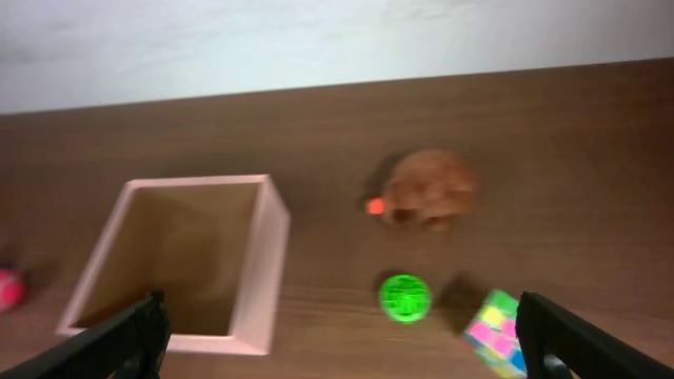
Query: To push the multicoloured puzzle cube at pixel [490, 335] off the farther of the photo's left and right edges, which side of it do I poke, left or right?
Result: right
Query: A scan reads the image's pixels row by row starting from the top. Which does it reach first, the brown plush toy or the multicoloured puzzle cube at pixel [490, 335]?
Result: the brown plush toy
